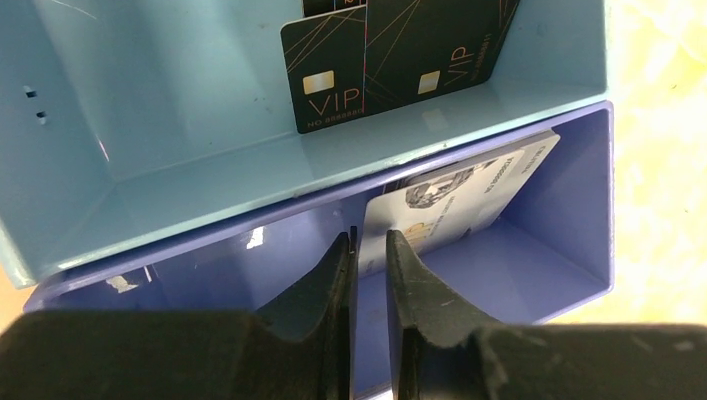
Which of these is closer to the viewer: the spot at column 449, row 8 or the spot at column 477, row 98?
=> spot at column 449, row 8
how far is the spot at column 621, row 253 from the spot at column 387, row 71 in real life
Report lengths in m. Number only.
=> 0.196
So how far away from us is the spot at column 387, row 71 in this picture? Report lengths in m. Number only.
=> 0.154
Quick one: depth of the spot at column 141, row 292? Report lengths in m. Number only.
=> 0.157
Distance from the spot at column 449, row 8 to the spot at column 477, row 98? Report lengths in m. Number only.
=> 0.039
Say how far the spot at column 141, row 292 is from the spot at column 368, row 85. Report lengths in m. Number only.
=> 0.111
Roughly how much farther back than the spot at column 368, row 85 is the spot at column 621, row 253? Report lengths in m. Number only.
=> 0.096
